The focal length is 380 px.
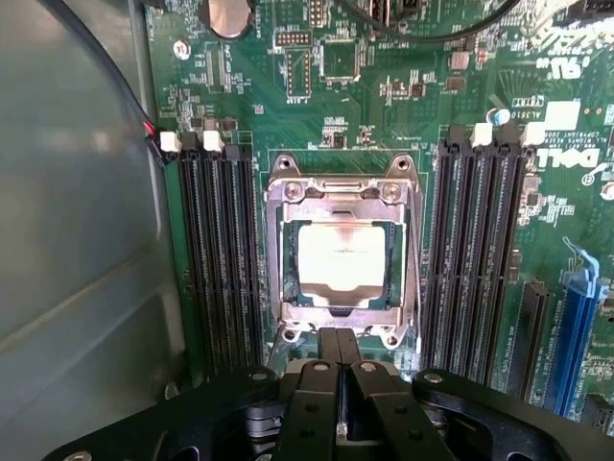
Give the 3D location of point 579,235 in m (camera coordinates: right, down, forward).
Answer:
(0.129, 0.000, 0.176)

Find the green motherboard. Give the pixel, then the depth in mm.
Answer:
[384, 106], 170 mm

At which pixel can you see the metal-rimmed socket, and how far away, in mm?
(278,252), 194 mm

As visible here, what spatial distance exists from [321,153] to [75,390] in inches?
5.55

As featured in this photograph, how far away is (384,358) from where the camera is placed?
20.9 cm

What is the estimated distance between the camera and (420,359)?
20.5 cm

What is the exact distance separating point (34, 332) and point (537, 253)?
21.0 cm

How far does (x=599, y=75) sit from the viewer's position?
0.156 m

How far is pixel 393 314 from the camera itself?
19.5 cm

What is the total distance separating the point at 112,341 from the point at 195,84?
0.400ft

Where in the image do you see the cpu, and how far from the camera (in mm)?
(344,265), 187 mm

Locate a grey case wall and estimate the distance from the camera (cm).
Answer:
(77,240), 13.7 cm

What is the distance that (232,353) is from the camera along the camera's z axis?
22.0 cm

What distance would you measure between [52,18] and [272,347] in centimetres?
17.3

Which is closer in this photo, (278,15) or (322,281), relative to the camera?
(278,15)

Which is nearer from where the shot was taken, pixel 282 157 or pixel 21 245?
pixel 21 245

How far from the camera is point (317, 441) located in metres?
0.073

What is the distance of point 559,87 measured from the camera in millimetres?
159

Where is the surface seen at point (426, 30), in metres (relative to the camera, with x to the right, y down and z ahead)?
(0.051, -0.087, 0.159)

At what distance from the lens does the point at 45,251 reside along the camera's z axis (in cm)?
12.3

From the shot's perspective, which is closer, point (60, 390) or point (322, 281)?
point (60, 390)
